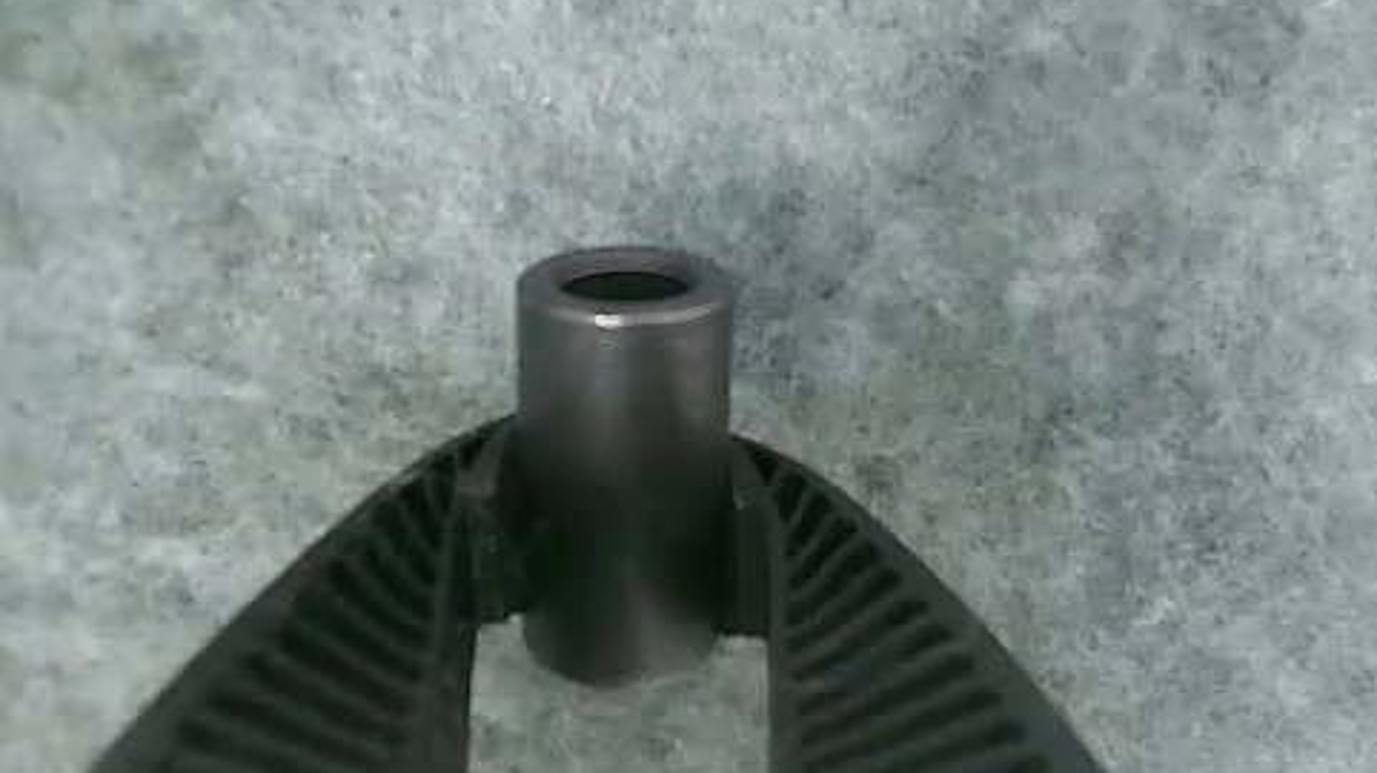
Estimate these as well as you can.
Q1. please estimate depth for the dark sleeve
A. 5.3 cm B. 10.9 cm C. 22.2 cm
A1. B

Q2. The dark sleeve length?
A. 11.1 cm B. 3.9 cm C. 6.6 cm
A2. B

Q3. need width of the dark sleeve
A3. 1.9 cm

